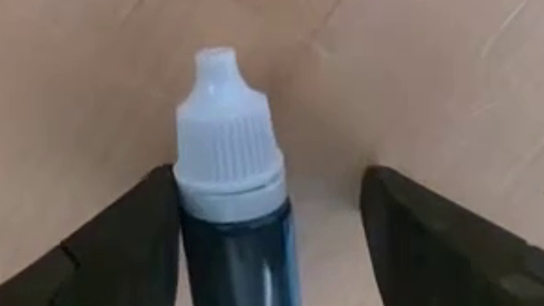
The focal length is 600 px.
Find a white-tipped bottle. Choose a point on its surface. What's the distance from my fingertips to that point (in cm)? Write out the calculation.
Where the fingertips would meet: at (264, 194), depth ≈ 10.9 cm
White-tipped bottle: at (229, 169), depth ≈ 9.3 cm
Ahead = object depth - fingertip depth = 9.3 - 10.9 = -1.6 cm
Right of the fingertips ≈ -0.7 cm
Down from the fingertips ≈ -0.6 cm
Straight-line distance = √(ahead² + right² + down²) = √((-1.6)² + (-0.7)² + (-0.6)²) = 1.8 cm
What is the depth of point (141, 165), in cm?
10.7
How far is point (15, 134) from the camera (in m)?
0.10
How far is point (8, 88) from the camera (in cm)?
10.2
